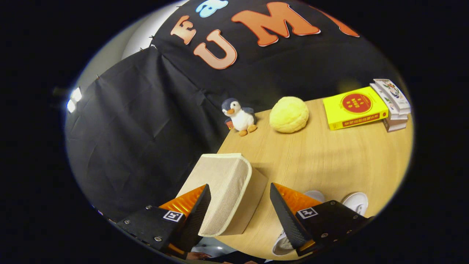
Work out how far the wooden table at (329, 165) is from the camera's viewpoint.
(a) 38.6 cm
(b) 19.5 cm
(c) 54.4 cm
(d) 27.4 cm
(d)
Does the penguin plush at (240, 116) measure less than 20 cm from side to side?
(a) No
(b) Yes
(b)
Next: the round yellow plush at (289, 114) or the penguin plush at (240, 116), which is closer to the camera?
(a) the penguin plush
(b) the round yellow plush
(b)
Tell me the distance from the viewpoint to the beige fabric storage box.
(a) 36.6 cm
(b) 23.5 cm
(b)
